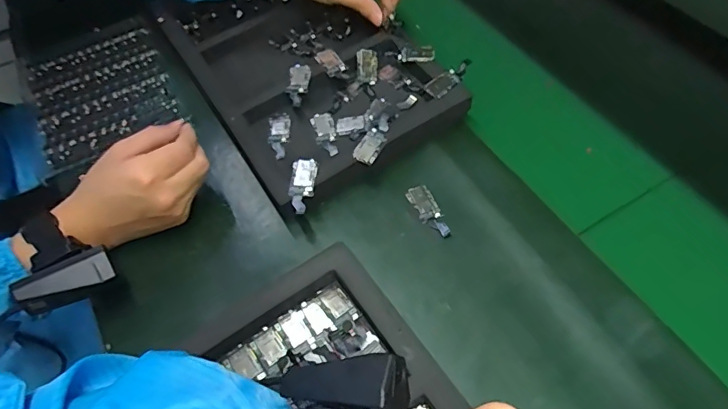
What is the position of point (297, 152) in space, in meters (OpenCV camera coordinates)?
(-0.068, -0.054, 0.486)

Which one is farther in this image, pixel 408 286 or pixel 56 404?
pixel 408 286

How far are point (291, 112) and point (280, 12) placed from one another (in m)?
0.164

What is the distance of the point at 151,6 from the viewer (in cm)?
61.1

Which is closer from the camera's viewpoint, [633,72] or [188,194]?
[188,194]

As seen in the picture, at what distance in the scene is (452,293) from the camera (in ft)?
1.332

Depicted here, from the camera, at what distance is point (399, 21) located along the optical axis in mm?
519

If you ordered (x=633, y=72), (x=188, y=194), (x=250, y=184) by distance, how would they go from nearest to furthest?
1. (x=188, y=194)
2. (x=250, y=184)
3. (x=633, y=72)

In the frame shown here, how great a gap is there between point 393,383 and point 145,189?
0.253 m

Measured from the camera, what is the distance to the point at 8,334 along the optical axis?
0.375 metres

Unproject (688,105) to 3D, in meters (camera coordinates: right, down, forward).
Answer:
(0.524, -0.159, 0.767)

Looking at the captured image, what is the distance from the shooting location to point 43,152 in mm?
512

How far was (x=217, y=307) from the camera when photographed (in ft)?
1.310

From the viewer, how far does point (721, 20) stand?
3.709ft

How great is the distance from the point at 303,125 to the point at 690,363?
0.389 m

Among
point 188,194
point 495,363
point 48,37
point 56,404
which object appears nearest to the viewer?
point 56,404

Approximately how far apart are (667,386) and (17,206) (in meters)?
0.639

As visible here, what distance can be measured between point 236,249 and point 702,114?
75.1 cm

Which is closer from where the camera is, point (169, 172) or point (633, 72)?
point (169, 172)

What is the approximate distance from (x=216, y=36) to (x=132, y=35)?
0.137 m

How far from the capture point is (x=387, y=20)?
525mm

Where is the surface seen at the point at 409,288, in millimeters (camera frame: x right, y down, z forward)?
(39, 72, 406)

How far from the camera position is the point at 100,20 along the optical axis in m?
0.598
